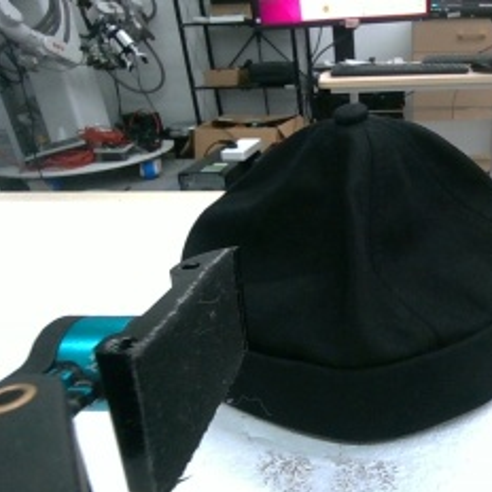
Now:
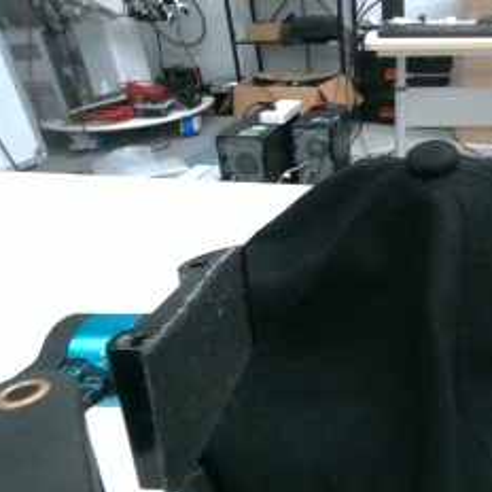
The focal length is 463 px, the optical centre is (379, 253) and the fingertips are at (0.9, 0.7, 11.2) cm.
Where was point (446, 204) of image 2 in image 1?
[358, 138]
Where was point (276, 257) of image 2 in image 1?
[245, 196]
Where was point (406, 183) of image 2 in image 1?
[333, 129]
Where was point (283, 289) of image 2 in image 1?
[252, 211]
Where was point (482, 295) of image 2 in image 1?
[386, 195]
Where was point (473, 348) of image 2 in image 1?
[382, 232]
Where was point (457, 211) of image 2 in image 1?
[365, 141]
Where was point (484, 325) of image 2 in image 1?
[389, 216]
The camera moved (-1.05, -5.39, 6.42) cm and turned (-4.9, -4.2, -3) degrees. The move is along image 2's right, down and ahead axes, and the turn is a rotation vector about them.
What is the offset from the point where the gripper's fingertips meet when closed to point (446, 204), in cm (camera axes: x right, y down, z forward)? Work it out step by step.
In image 1: (358, 138)
Lens distortion: small
With the camera's turn undone = (358, 138) rotated by (4.9, 4.2, 3) degrees = (399, 95)
Disparity in y = 95 - 204 = -109 px
Pixels from centre = 95 - 253 = -158 px
Depth = (focal length × move down - pixels from centre × move ahead) / disparity = (463 × (-5.39) - (-158) × 6.42) / (-109) = (-2495.57 - (-1014.36)) / (-109) = -1481.21 / (-109) = 13.6 cm
Right of the camera = (x - centre x) × depth / focal length = (446 - 379) × 13.6 / 463 = 2.0 cm
Down from the camera = (y - centre y) × depth / focal length = (204 - 253) × 13.6 / 463 = -1.4 cm
Offset = (right, down, depth) - fingertips = (2.0, -1.4, 13.6) - (0.9, 0.7, 11.2) = (1.1, -2.1, 2.4) cm
Would the fingertips close on that exact spot? no
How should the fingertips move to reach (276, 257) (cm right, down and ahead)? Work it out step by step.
In image 1: (245, 196)
Lens distortion: small
With the camera's turn undone = (245, 196) rotated by (4.9, 4.2, 3) degrees = (284, 151)
Disparity in y = 151 - 257 = -106 px
Pixels from centre = 151 - 253 = -102 px
Depth = (focal length × move down - pixels from centre × move ahead) / disparity = (463 × (-5.39) - (-102) × 6.42) / (-106) = (-2495.57 - (-654.84)) / (-106) = -1840.73 / (-106) = 17.4 cm
Right of the camera = (x - centre x) × depth / focal length = (276 - 379) × 17.4 / 463 = -3.9 cm
Down from the camera = (y - centre y) × depth / focal length = (257 - 253) × 17.4 / 463 = 0.2 cm
Offset = (right, down, depth) - fingertips = (-3.9, 0.2, 17.4) - (0.9, 0.7, 11.2) = (-4.8, -0.5, 6.2) cm
Would the fingertips close on that exact spot? no
